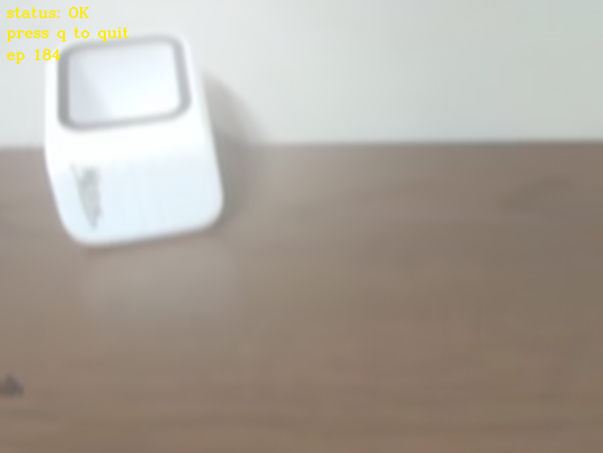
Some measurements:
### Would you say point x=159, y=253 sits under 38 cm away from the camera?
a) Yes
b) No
b)

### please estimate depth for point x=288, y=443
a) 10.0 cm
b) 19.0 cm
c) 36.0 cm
c)

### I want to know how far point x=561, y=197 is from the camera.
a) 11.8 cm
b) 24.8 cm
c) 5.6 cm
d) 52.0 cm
d)

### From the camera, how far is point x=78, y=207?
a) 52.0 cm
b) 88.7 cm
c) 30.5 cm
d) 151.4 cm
a)

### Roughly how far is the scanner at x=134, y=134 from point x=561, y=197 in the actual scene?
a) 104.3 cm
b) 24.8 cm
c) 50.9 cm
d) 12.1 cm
b)

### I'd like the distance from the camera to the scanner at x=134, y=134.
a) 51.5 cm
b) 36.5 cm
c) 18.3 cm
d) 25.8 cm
a)

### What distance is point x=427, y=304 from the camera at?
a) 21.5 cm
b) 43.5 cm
b)

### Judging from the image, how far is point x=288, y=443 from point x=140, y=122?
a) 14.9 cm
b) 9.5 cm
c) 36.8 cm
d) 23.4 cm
d)

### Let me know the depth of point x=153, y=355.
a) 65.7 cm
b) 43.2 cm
b)

